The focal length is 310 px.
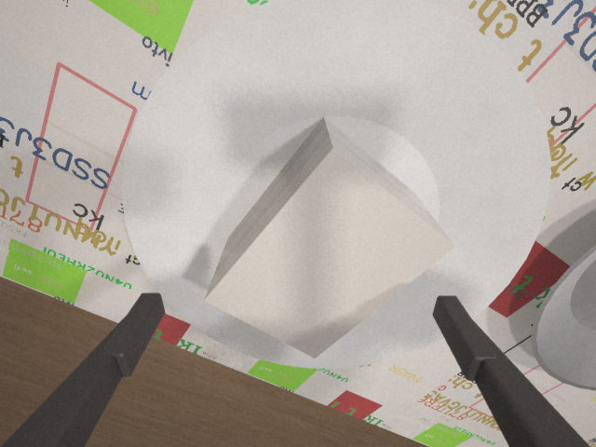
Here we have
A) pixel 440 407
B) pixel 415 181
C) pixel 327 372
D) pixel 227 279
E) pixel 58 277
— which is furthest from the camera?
pixel 440 407

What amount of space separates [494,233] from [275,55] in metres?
0.13

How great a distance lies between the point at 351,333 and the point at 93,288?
162 millimetres

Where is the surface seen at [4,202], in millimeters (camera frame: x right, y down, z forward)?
(-153, -11, 161)

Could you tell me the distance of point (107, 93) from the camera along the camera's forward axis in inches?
5.27

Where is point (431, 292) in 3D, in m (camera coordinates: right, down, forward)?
(0.076, 0.039, 0.176)

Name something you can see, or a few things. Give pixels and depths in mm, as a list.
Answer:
- plate (383,102): 127 mm
- block (325,245): 111 mm

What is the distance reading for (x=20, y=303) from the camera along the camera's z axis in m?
1.23

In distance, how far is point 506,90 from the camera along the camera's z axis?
0.12 m

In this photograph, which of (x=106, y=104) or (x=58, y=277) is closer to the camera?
(x=106, y=104)

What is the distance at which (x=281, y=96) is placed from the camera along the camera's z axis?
125 millimetres

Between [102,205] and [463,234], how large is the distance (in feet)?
0.61

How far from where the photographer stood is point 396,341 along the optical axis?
7.49 inches

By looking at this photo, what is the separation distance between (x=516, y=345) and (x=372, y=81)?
20.5 cm

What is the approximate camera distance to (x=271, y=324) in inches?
5.17

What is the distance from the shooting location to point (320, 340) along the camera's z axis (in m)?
0.14

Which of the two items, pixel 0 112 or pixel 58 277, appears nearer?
pixel 0 112

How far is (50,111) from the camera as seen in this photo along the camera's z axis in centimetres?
13.8
